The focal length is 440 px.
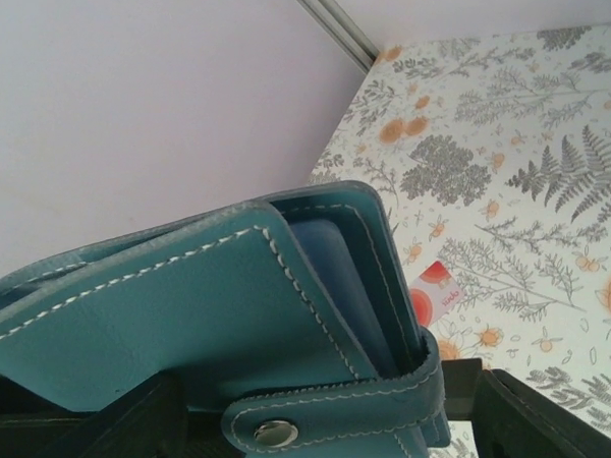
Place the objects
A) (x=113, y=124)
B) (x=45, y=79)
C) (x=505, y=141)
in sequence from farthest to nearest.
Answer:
(x=113, y=124) > (x=45, y=79) > (x=505, y=141)

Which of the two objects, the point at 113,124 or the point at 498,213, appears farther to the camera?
the point at 113,124

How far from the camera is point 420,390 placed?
87 mm

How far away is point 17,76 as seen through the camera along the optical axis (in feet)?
1.624

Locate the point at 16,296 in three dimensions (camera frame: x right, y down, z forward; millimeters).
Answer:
(-54, 13, 84)

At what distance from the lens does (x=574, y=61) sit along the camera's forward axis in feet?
1.460

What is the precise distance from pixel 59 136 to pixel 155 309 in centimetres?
54.1

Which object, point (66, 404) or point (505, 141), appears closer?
point (66, 404)

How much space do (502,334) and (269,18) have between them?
0.526 metres

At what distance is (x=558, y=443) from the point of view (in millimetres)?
60

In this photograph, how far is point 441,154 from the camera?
520 millimetres

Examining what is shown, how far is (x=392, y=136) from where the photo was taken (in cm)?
59.8

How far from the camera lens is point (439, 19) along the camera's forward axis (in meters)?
0.578

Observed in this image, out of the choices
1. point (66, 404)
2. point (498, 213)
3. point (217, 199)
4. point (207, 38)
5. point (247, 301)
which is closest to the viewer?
point (247, 301)

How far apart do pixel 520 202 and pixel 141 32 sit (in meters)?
0.485

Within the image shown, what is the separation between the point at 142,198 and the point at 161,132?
0.093 m

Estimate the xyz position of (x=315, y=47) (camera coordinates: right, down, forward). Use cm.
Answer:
(1.6, -28.5, 69.1)

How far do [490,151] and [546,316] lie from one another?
0.645 feet

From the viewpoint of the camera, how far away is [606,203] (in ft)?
1.191

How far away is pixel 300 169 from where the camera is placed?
2.399 feet

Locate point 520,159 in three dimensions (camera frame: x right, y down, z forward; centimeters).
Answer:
(22.2, -7.2, 44.1)

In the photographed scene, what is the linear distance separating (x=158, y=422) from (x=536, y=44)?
56.2 centimetres

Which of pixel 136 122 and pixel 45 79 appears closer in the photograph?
pixel 45 79
